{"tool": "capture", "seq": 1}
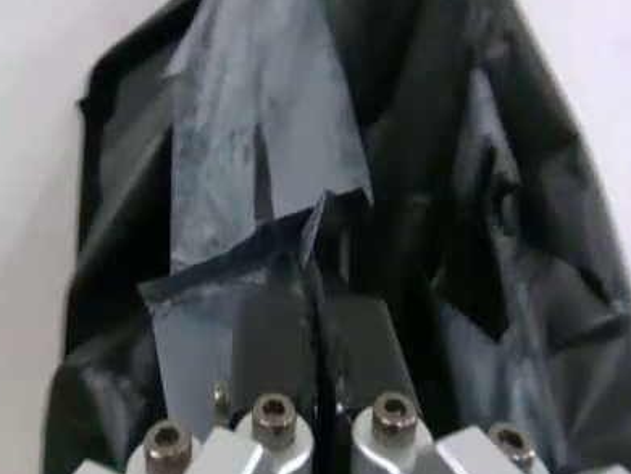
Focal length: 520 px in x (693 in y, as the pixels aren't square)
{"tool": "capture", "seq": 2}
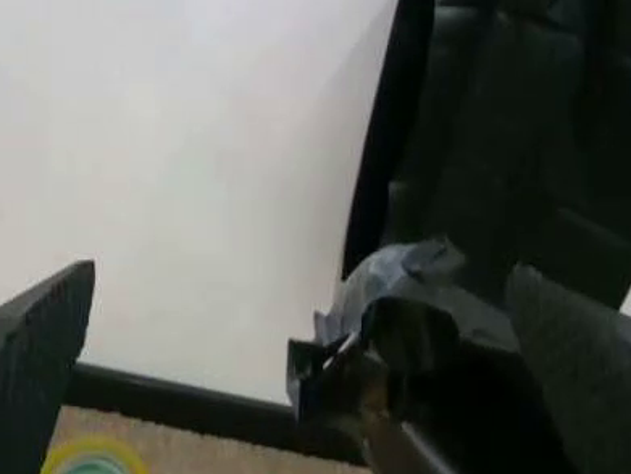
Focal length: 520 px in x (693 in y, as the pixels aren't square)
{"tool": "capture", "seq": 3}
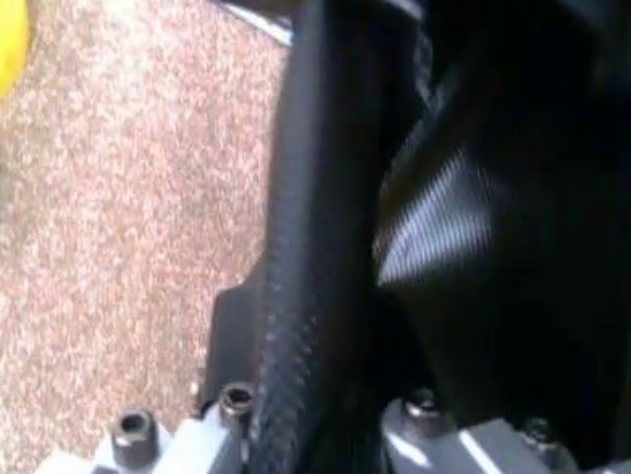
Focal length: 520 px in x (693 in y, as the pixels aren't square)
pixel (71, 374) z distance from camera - 30.9 cm
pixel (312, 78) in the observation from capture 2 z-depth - 54.4 cm
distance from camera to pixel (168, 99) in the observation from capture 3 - 39.1 cm
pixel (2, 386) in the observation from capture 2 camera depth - 7.9 cm
